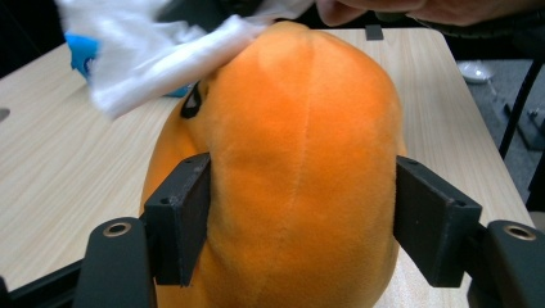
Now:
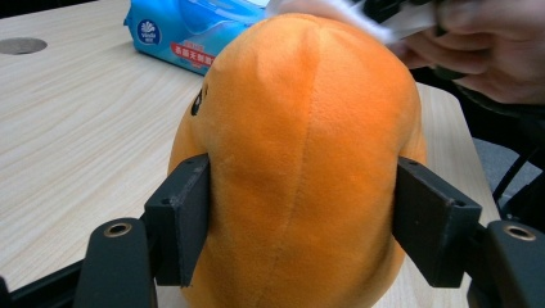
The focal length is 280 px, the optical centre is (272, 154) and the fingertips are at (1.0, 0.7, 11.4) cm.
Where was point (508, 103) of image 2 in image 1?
[472, 24]
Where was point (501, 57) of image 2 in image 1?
out of view
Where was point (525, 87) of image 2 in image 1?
[483, 3]
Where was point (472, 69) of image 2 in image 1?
[411, 5]
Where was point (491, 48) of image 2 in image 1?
out of view
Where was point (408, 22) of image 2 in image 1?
out of view
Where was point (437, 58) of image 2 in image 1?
[366, 5]
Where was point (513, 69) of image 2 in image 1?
out of view
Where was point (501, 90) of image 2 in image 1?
[457, 13]
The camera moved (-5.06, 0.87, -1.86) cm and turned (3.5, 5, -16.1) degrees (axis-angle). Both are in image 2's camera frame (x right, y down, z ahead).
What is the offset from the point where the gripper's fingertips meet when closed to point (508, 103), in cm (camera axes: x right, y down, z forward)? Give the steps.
Same point in image 1: (472, 24)
Lens distortion: small
Corrected for the turn = (472, 24) rotated by (-3.5, -5, 16.1) degrees = (457, 103)
Disparity in x = 457 - 508 = -51 px
Pixels from centre = 457 - 272 = 185 px
Depth = (focal length · move right - pixels from centre · move ahead) / disparity = (280 · (-5.06) - 185 · (-1.86)) / (-51) = (-1416.8 - (-344.1)) / (-51) = -1072.7 / (-51) = 21.0 cm
Right of the camera ≈ 17.9 cm
Down from the camera ≈ -3.9 cm
From the fingertips = (right, down, depth) - fingertips = (17.9, -3.9, 21.0) - (1.0, 0.7, 11.4) = (16.9, -4.6, 9.6) cm
Is that point where the fingertips would close? no
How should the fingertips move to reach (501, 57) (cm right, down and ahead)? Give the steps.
Same point in image 1: out of view, so can't triangulate
Depth ≈ 17.7 cm
Right of the camera ≈ 14.7 cm
Down from the camera ≈ -6.2 cm
From the fingertips = (right, down, depth) - fingertips = (14.7, -6.2, 17.7) - (1.0, 0.7, 11.4) = (13.7, -6.9, 6.3) cm
Is that point where the fingertips would close? no
